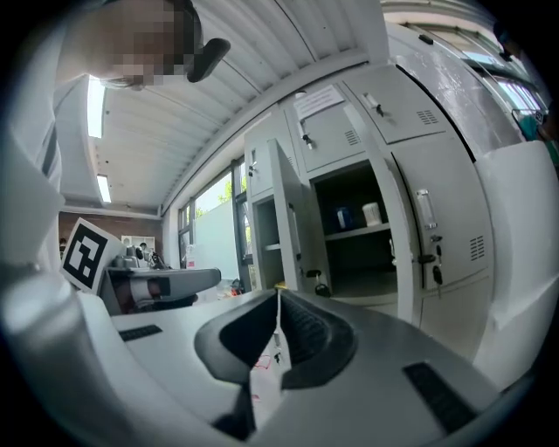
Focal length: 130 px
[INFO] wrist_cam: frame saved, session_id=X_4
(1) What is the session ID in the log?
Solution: X_4
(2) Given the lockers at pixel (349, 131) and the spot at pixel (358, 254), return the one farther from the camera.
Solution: The spot at pixel (358, 254).
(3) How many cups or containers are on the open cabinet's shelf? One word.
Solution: Two
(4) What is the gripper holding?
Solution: The gripper doesn't appear to be holding anything.
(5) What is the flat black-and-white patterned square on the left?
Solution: A fiducial marker
